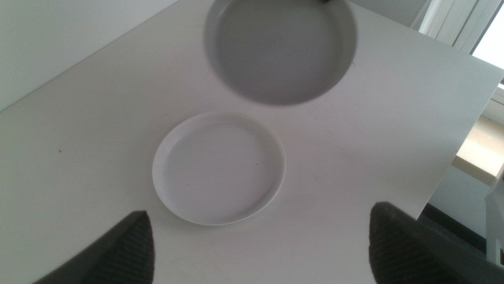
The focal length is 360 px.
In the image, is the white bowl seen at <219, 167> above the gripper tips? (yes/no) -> Yes.
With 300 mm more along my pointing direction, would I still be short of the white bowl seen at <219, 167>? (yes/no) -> Yes.
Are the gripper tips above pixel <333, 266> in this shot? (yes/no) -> Yes.
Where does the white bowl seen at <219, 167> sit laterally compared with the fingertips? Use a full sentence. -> Laterally, the white bowl seen at <219, 167> lies away from the gripper tips by 51 mm left.
